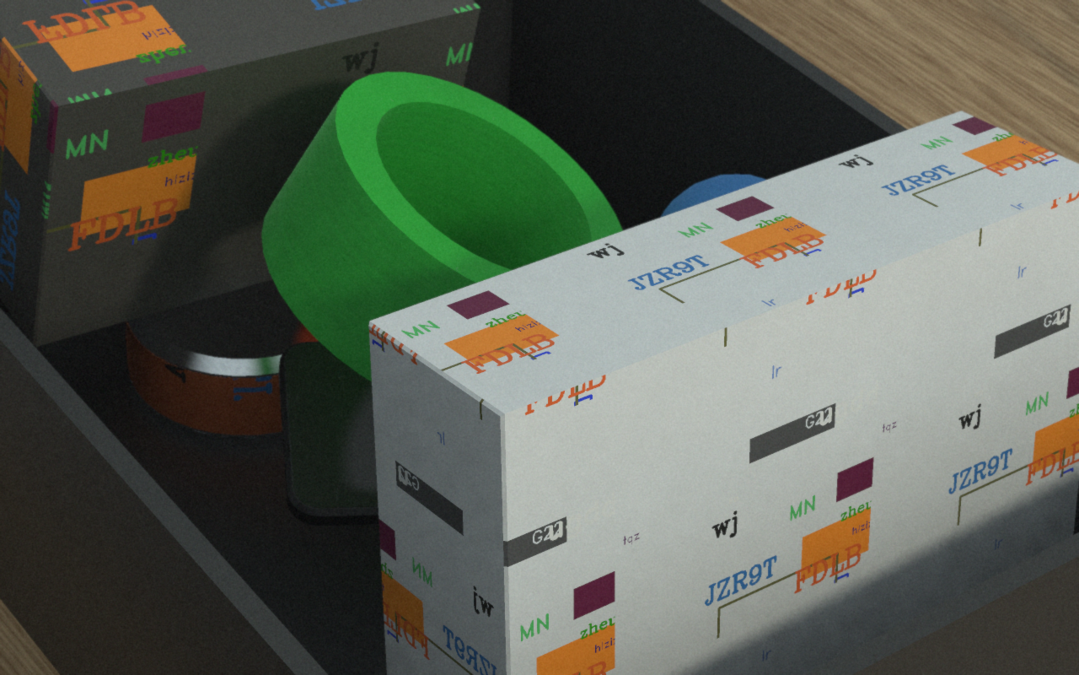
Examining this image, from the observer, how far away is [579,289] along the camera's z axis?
682 mm

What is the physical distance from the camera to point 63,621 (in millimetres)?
790

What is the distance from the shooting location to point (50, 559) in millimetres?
780

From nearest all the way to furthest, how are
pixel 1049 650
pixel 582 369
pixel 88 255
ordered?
pixel 582 369 < pixel 1049 650 < pixel 88 255

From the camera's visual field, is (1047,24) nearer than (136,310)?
No

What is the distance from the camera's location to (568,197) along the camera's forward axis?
2.695 ft

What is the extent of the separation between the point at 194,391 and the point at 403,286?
15.5cm

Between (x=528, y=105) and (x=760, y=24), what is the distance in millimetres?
152

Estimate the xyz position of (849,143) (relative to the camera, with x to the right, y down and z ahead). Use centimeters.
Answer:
(10.4, -6.5, 87.5)

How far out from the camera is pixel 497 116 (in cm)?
83.0

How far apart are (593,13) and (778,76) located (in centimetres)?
10.7

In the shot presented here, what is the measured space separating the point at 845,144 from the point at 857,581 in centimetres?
19.4

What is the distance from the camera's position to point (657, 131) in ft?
3.18

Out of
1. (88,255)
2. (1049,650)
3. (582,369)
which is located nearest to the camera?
(582,369)

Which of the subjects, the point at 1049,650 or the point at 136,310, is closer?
the point at 1049,650

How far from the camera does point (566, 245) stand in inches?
32.27

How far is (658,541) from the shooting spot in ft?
2.23

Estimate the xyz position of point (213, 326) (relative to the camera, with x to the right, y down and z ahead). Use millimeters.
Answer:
(-112, -4, 892)

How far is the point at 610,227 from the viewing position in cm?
81.7

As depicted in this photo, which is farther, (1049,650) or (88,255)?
(88,255)

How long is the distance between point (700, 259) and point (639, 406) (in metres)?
0.06

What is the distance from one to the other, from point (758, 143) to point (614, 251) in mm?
230

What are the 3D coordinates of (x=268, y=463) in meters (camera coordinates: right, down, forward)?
(-0.093, 0.043, 0.891)
